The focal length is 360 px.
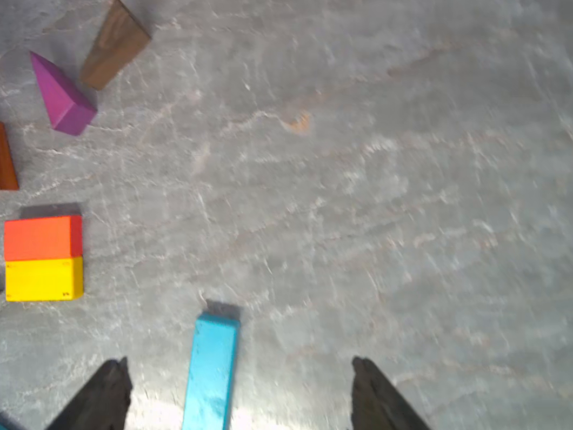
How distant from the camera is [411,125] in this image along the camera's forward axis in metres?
0.263

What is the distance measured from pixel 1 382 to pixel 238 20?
12.94 inches

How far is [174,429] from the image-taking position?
268 millimetres

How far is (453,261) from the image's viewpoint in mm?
262

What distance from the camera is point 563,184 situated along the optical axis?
0.260m

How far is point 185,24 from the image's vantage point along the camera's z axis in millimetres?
268

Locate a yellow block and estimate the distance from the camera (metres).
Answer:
(43, 282), 0.257 metres

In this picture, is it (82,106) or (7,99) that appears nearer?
(82,106)

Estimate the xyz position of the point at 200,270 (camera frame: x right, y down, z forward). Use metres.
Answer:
(-0.065, 0.038, 0.267)

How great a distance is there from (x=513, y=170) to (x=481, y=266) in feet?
0.203

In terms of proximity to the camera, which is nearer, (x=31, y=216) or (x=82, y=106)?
(x=82, y=106)

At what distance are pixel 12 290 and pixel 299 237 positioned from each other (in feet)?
0.735

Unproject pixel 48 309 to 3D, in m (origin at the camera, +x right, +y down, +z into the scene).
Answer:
(-0.190, 0.070, 0.272)

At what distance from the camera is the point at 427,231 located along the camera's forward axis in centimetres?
26.3

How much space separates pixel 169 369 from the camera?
268 mm

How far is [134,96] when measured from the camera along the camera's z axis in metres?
0.269

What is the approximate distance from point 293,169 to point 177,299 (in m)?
0.124
